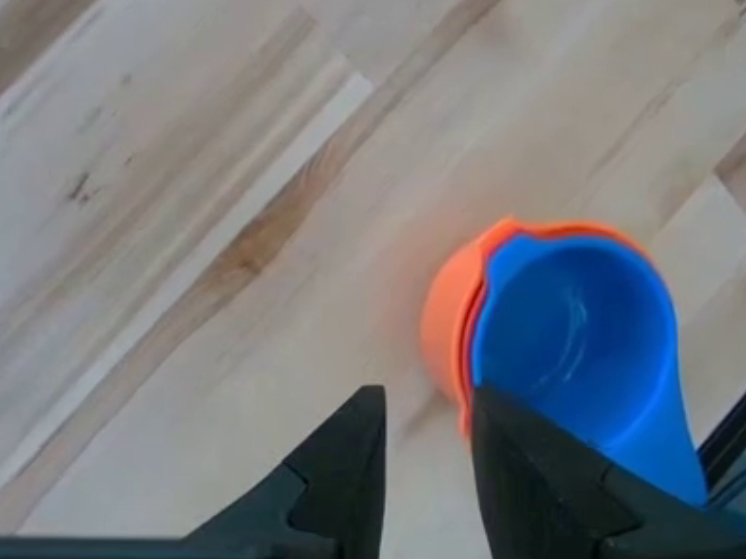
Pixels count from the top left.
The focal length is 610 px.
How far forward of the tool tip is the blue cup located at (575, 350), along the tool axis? 13.2 centimetres.
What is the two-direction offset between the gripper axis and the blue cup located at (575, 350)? Right by 6.9 centimetres and down by 4.5 centimetres.
